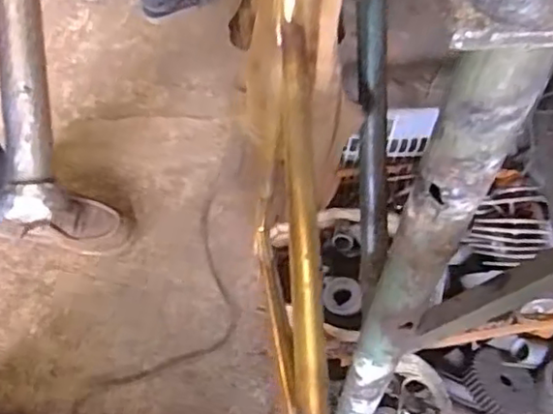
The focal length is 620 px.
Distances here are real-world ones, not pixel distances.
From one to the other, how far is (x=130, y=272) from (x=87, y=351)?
0.547 feet

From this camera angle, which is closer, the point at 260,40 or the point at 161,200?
the point at 260,40

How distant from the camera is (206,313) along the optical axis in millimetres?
1128

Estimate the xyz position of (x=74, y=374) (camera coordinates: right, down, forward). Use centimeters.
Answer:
(-34.8, 28.9, 105.3)

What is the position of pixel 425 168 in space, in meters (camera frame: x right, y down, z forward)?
(0.096, -0.024, 0.406)

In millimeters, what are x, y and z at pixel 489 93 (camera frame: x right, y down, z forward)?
(113, -60, 336)

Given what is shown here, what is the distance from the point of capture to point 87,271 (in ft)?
3.796

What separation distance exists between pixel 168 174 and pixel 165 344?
378 millimetres

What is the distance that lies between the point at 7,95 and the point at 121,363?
944 millimetres

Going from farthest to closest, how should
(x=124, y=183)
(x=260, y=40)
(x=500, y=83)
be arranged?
(x=124, y=183) → (x=260, y=40) → (x=500, y=83)

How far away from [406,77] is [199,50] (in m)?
0.506

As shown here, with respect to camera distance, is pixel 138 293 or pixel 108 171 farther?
pixel 108 171

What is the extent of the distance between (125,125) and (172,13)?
0.337m

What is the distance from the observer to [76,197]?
1.190 m

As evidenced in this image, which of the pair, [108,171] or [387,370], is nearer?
[387,370]

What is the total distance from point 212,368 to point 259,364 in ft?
0.266

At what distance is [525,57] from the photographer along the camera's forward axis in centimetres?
31.6

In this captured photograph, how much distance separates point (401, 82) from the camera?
1231mm

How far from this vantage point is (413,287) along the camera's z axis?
50.3 cm

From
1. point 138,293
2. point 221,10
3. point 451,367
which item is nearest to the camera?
point 451,367

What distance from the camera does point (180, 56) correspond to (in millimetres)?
1462

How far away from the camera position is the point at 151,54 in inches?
57.26

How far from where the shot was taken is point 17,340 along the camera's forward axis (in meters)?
1.080
